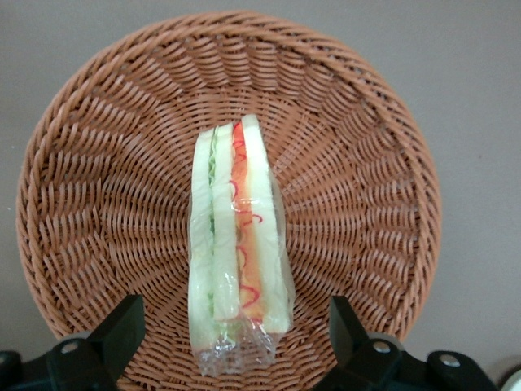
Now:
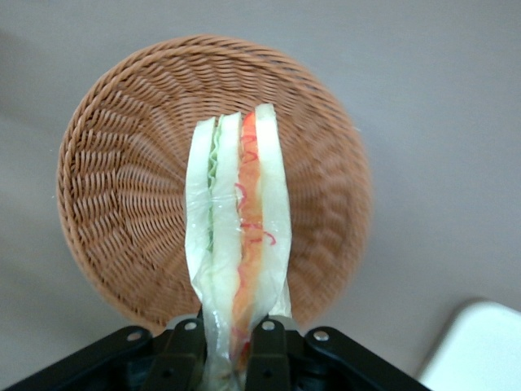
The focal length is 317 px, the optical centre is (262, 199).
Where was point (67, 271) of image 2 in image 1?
[20, 308]
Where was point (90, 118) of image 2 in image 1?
[77, 108]
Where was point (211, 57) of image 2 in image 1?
[251, 43]
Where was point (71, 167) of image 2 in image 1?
[41, 172]
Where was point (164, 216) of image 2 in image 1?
[162, 243]
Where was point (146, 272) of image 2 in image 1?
hidden
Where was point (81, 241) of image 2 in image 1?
[47, 274]
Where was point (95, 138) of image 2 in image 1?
[80, 136]
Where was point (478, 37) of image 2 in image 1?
out of view
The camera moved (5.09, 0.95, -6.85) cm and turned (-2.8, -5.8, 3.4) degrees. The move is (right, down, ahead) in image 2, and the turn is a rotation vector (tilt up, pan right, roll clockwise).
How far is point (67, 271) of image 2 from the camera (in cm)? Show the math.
Match in image 1: (20, 308)
Lens distortion: small
With the camera's turn undone = (20, 308) rotated by (2.8, 5.8, -3.4) degrees = (76, 296)
Parallax in y = 296 - 271 = 25 px
Pixels from centre = 296 - 199 = 97 px
Depth = (focal length * move down - pixels from centre * move ahead) / parallax = (317 * 0.95 - 97 * (-6.85)) / 25 = (301.15 - (-664.45)) / 25 = 965.6 / 25 = 38.6 cm
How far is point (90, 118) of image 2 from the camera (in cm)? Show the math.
Match in image 1: (77, 108)
Lens distortion: small
With the camera's turn undone = (77, 108) rotated by (2.8, 5.8, -3.4) degrees = (110, 106)
Parallax in x = 110 - 90 = 20 px
Pixels from centre = 110 - 262 = -152 px
Depth = (focal length * move right - pixels from centre * move ahead) / parallax = (317 * 5.09 - (-152) * (-6.85)) / 20 = (1613.53 - 1041.2) / 20 = 572.33 / 20 = 28.6 cm
